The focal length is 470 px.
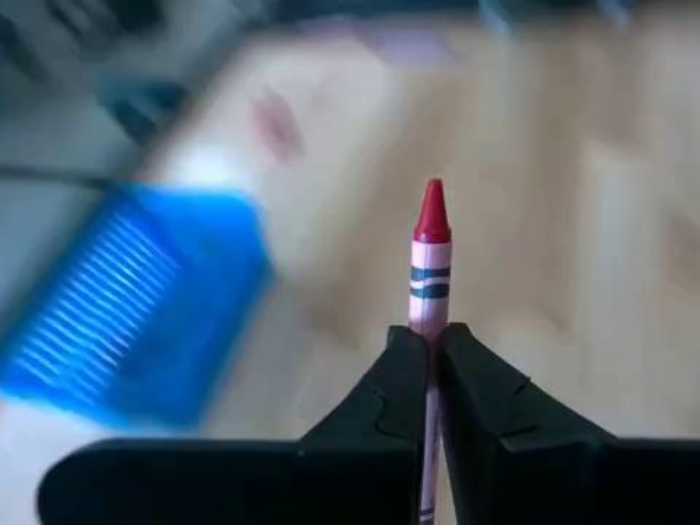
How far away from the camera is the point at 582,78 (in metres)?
0.38

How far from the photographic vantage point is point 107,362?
0.33 metres

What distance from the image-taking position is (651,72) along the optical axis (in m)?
0.36

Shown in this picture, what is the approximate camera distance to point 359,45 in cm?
51.7

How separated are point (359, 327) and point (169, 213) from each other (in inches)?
6.35

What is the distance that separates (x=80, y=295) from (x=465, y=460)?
31.2 cm

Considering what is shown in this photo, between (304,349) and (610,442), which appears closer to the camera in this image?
(610,442)

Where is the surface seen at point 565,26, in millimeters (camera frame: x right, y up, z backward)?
(203, 222, -429)

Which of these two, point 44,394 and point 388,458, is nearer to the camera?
point 388,458

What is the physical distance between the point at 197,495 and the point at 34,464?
1.131ft

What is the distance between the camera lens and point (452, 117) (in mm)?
395

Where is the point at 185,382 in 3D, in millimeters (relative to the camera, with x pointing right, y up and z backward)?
(-89, -66, -265)

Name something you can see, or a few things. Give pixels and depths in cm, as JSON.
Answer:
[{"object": "red crayon", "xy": [429, 239], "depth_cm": 9.3}]

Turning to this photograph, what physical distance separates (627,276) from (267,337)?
0.733 ft

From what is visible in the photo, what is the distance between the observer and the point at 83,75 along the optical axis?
300.8 cm

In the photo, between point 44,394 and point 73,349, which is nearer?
point 44,394

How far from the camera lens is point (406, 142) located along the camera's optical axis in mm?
394

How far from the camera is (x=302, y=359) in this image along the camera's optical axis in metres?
0.29
